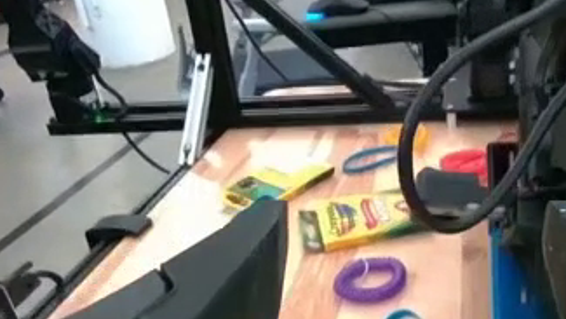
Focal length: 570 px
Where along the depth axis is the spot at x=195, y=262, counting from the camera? 8.1 centimetres
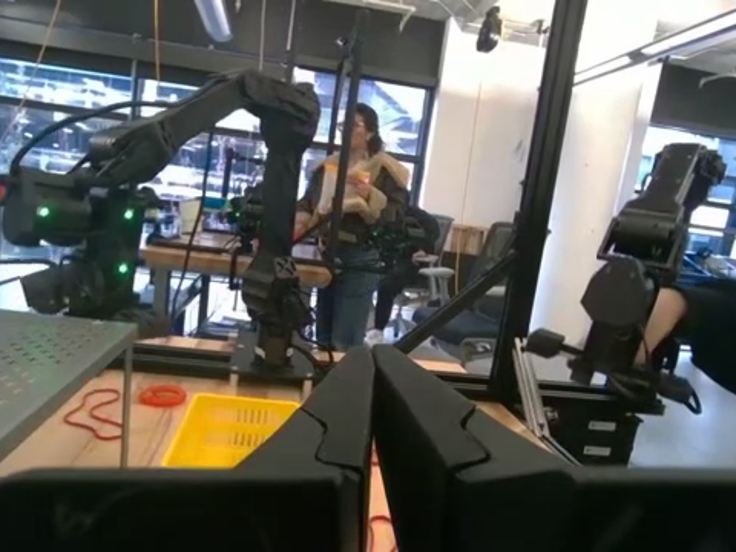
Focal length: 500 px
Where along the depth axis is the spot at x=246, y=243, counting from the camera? 206.7 centimetres
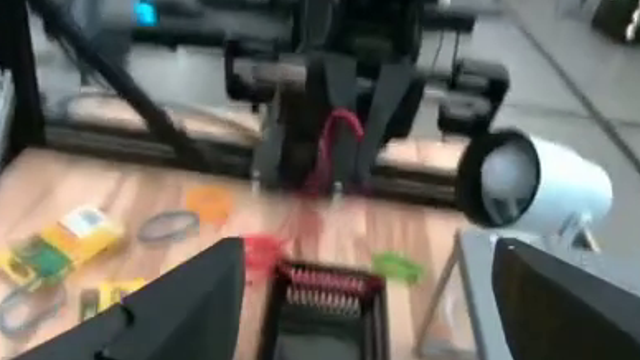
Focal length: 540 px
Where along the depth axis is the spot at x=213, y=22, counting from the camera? 98.6 centimetres
